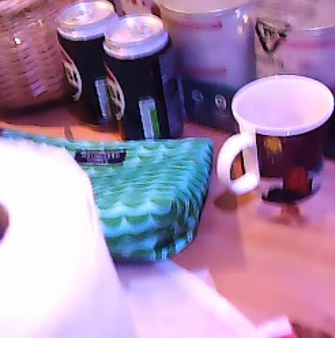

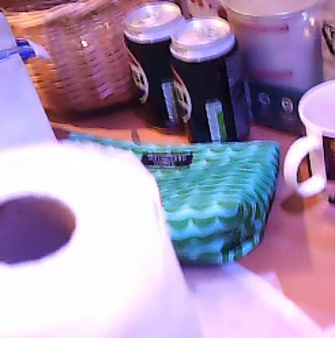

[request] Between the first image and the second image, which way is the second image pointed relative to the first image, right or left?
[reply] left
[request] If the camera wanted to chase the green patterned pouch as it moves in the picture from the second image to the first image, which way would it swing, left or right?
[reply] left
